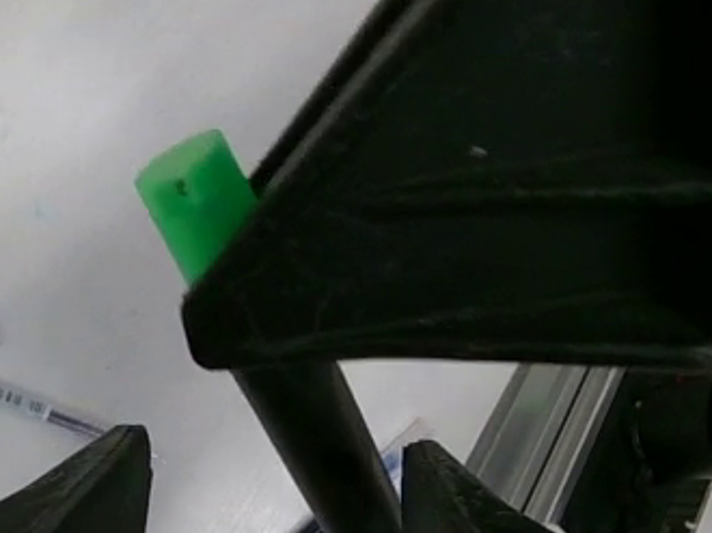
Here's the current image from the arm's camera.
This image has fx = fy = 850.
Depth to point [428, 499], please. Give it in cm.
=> ~11.4 cm
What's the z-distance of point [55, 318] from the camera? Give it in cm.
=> ~35.9 cm
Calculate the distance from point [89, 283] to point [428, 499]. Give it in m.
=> ~0.289 m
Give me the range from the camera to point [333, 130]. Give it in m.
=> ~0.116 m
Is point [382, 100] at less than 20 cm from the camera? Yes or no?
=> Yes
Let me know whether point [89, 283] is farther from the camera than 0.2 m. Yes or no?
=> Yes
